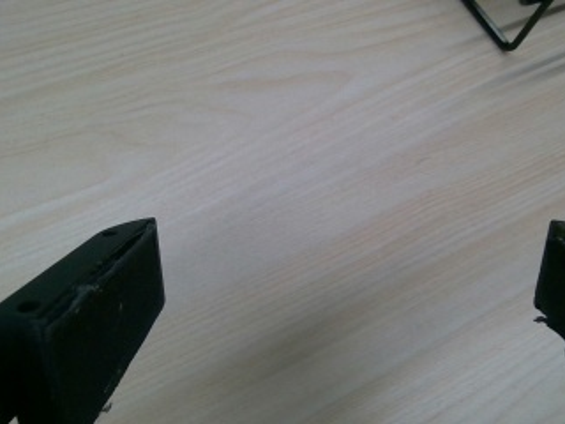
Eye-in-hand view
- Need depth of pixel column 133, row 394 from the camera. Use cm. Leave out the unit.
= 14.6
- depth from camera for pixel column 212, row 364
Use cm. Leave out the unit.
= 15.0
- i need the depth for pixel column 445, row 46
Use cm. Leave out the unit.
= 20.7
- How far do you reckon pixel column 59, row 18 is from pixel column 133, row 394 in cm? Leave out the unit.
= 18.9
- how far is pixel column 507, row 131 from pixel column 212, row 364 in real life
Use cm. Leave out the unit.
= 17.9
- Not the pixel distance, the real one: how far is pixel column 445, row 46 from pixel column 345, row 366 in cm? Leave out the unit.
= 17.7
